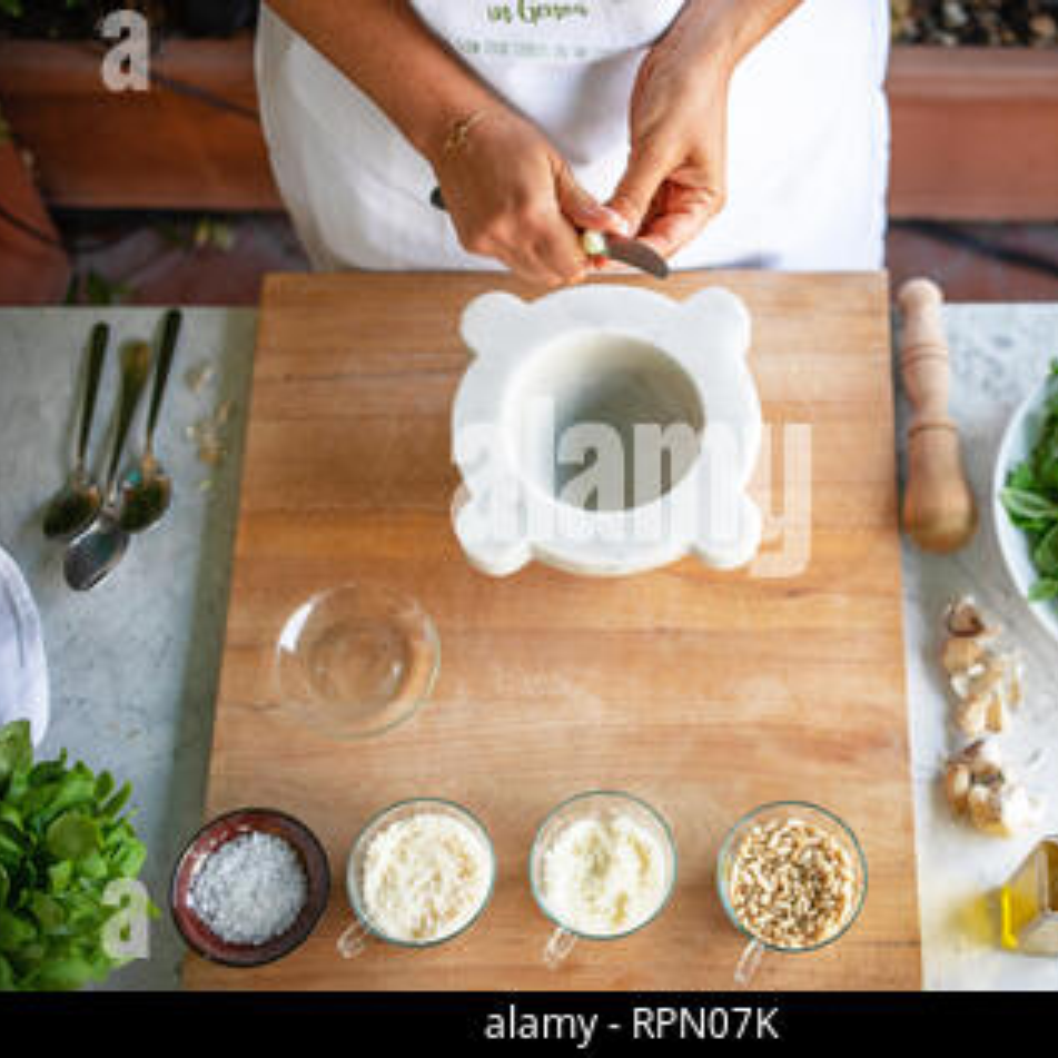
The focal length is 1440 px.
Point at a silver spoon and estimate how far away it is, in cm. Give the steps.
Location: (108, 518)
Edge pixels: (85, 589), (141, 342)
Apparent size = √((141 - 85)² + (589 - 342)²) = 253 px
Physical size ≈ 18.2 cm
Distance from the camera = focal length × physical size / apparent size = 1440 × 18.2 / 253 = 103.6 cm
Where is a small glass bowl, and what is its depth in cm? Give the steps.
Location: (729, 862)
Edge pixels: (735, 982), (816, 806)
Apparent size = √((816 - 735)² + (982 - 806)²) = 194 px
Physical size ≈ 12.6 cm
Distance from the camera = focal length × physical size / apparent size = 1440 × 12.6 / 194 = 93.5 cm
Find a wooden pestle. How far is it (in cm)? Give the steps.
Location: (932, 428)
Edge pixels: (919, 282), (942, 549)
Apparent size = √((942 - 919)² + (549 - 282)²) = 268 px
Physical size ≈ 18.7 cm
Distance from the camera = focal length × physical size / apparent size = 1440 × 18.7 / 268 = 100.5 cm
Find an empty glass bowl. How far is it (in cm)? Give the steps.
Location: (355, 659)
Edge pixels: (278, 689), (435, 632)
Apparent size = √((435 - 278)² + (689 - 632)²) = 167 px
Physical size ≈ 11.4 cm
Distance from the camera = focal length × physical size / apparent size = 1440 × 11.4 / 167 = 98.3 cm
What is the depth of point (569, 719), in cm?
96.8
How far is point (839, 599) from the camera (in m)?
0.989
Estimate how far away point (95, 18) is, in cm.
142.2
